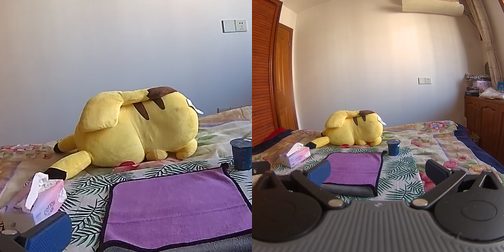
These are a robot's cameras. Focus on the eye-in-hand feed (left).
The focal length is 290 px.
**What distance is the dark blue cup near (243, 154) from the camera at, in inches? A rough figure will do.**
In this image, the depth of the dark blue cup near (243, 154) is roughly 26 in.

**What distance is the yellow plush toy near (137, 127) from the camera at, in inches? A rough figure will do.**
In this image, the depth of the yellow plush toy near (137, 127) is roughly 33 in.

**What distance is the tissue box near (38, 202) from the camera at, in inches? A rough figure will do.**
In this image, the depth of the tissue box near (38, 202) is roughly 20 in.

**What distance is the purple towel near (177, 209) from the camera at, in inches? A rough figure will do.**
In this image, the depth of the purple towel near (177, 209) is roughly 22 in.

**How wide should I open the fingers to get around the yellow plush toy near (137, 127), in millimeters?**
From the image, the width of the yellow plush toy near (137, 127) is estimated at 218 mm.

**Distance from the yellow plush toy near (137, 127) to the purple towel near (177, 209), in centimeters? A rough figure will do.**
Going straight from the purple towel near (177, 209) to the yellow plush toy near (137, 127) covers 36 cm.

